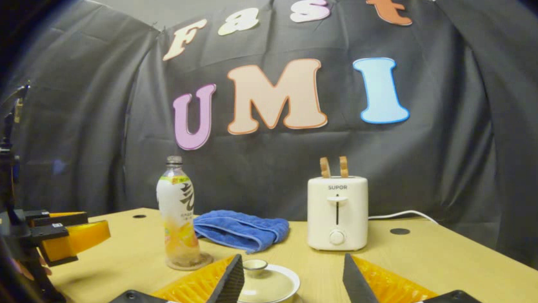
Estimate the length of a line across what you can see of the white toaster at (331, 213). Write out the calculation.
Real span ≈ 12.5 cm
Endpoints: (308, 213), (367, 213)
Span in the image = 367 - 308 = 59 px
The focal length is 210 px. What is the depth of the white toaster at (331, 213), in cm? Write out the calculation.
Depth = focal length × real span / span in the image = 210 × 12.5 / 59 = 44.5 cm
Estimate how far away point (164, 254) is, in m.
0.337
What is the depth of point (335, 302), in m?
0.224
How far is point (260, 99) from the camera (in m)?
0.731
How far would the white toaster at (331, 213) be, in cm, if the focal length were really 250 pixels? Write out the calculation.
Depth = focal length × real span / span in the image = 250 × 12.5 / 59 = 53.0 cm
